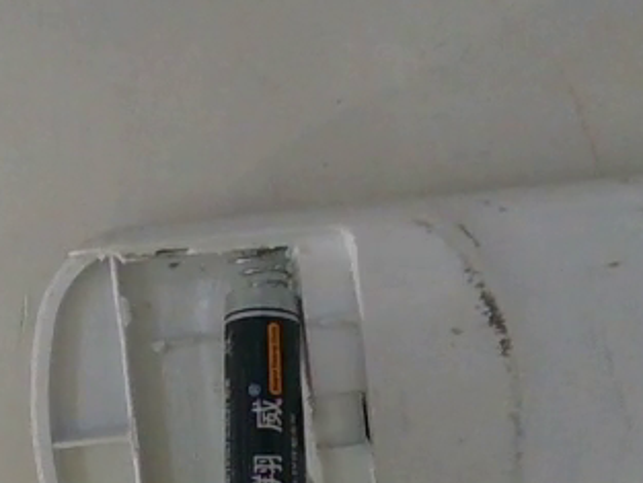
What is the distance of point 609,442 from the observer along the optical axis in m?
0.108

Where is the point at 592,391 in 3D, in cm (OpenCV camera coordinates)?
(3.5, 2.0, 10.7)

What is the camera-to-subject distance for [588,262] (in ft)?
0.355

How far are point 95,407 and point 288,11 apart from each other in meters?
0.063

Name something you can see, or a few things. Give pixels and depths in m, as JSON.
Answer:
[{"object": "remote control", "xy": [596, 407], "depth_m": 0.107}, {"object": "battery", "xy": [266, 428], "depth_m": 0.092}]

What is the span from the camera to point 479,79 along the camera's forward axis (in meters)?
0.124

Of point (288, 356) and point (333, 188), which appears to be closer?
point (288, 356)

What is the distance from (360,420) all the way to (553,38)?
0.215ft

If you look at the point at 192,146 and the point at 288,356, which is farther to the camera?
the point at 192,146

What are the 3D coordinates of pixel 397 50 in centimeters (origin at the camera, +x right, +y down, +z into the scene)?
(1.1, -2.8, 12.2)

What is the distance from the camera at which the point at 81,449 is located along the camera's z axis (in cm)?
10.2

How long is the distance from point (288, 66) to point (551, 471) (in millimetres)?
67

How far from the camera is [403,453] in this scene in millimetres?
100

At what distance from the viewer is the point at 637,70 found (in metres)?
0.128

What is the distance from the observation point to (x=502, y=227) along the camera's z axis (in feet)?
0.350

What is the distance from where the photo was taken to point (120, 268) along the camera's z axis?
0.337ft

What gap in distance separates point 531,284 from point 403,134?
30mm
